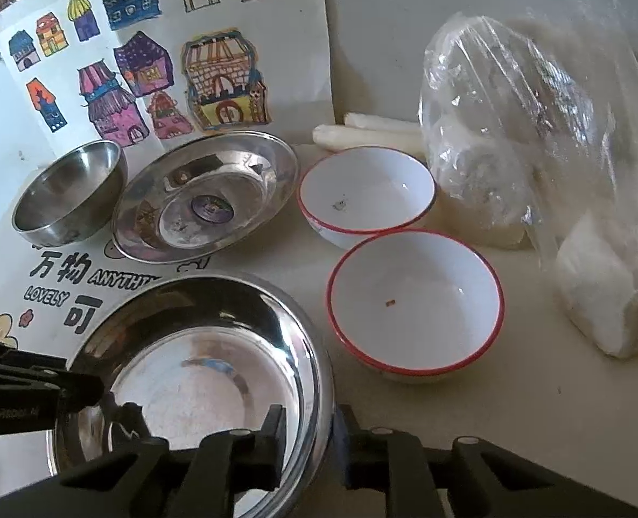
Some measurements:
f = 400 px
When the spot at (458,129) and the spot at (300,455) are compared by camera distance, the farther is the spot at (458,129).
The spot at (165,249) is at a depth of 0.297 meters.
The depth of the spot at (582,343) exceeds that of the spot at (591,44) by 0.052 meters.
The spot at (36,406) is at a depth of 0.117 meters.
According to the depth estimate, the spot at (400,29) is 0.269 meters from the camera.
